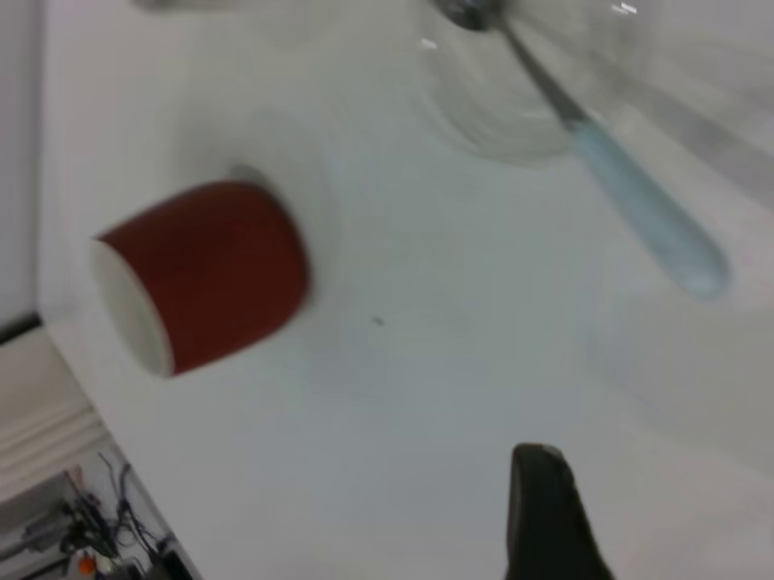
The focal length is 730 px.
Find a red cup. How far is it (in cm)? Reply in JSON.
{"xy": [202, 274], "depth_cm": 35.7}
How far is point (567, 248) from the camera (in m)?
0.262
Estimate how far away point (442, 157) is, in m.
0.290
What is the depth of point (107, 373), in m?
0.846
